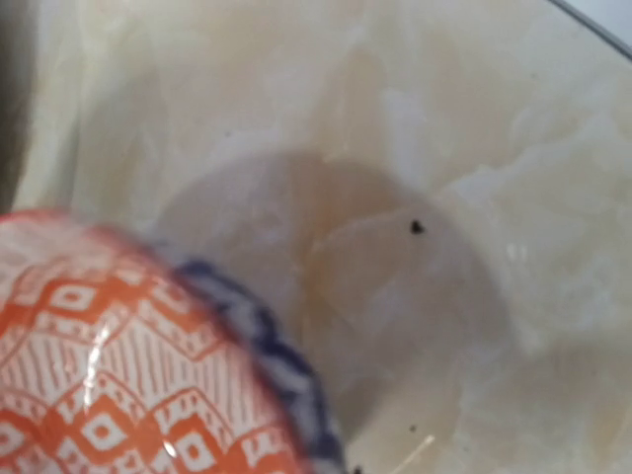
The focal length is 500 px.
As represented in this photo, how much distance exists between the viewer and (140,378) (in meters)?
0.128

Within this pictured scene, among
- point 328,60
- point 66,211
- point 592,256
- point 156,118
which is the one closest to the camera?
point 592,256

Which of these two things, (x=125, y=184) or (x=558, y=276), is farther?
(x=125, y=184)

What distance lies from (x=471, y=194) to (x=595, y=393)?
0.052 m

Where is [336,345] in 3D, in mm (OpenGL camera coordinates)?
(6, -27, -125)

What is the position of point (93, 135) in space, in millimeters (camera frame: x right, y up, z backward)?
(-71, 33, -155)

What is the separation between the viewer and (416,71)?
0.109 metres

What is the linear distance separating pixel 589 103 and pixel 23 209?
0.187 m

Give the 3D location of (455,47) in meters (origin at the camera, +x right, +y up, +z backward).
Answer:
(0.032, 0.042, -0.105)

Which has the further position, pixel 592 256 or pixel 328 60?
pixel 328 60

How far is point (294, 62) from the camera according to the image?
12.2cm

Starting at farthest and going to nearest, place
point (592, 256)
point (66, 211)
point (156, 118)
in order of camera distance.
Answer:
1. point (66, 211)
2. point (156, 118)
3. point (592, 256)

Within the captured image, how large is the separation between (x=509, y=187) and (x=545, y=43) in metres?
0.032

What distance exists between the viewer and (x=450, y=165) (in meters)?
0.108

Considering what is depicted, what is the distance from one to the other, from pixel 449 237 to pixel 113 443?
10.7cm

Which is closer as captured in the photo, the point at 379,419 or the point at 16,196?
the point at 379,419

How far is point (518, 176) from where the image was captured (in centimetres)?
10.2

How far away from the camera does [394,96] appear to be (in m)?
0.112

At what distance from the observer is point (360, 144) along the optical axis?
0.383ft

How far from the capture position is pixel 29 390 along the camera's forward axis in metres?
0.124

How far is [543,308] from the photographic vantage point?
0.102 metres

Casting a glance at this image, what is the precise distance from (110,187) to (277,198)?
6.2 centimetres

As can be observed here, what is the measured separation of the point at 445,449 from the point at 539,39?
0.096 meters
